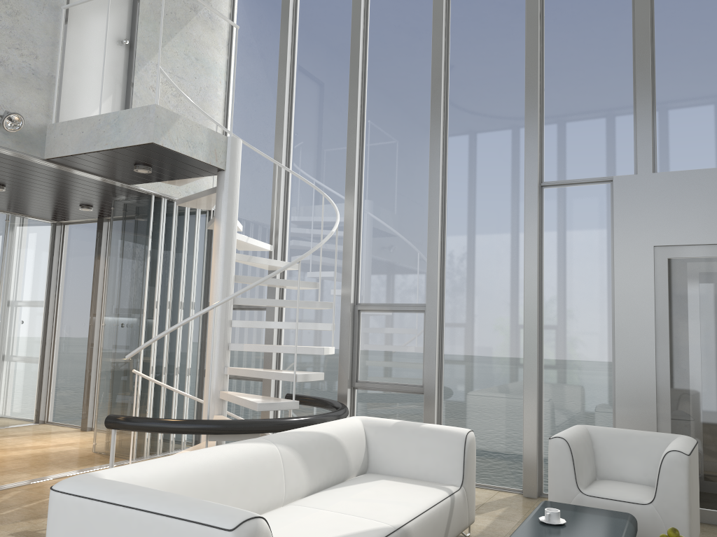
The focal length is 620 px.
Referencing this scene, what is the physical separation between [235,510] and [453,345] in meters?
3.90

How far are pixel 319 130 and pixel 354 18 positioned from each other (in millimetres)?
1217

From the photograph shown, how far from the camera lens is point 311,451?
3696 millimetres

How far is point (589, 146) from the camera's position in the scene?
5.41 m

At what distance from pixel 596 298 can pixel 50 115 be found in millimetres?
4902

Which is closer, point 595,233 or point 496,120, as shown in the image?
point 595,233

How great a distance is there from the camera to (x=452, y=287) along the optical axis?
19.2 feet

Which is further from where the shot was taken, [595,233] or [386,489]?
[595,233]

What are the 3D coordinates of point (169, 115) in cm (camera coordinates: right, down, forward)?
(-147, -120, 483)

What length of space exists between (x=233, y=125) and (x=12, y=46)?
2645 mm

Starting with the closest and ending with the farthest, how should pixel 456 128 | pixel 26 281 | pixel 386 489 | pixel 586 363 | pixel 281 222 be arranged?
pixel 386 489 → pixel 586 363 → pixel 456 128 → pixel 281 222 → pixel 26 281

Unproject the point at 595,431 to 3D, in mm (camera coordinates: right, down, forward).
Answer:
(1688, 1164, 4423)

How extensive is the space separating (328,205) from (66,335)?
166 inches

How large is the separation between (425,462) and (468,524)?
18.6 inches

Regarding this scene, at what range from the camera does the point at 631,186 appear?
16.8 ft

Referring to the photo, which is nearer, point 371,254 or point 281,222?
point 371,254

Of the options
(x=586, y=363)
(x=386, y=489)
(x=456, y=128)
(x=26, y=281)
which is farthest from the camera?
(x=26, y=281)

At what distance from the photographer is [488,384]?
559cm

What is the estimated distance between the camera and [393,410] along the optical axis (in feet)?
19.6

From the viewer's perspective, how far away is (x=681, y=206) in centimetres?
492

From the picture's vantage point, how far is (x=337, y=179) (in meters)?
6.56

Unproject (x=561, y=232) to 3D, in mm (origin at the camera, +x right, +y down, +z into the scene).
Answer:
(1780, -316, 5434)

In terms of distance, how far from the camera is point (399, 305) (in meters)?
6.03
